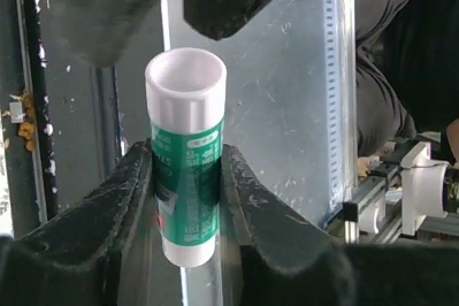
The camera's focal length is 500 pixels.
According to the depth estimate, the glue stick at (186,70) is 12 cm from the camera.
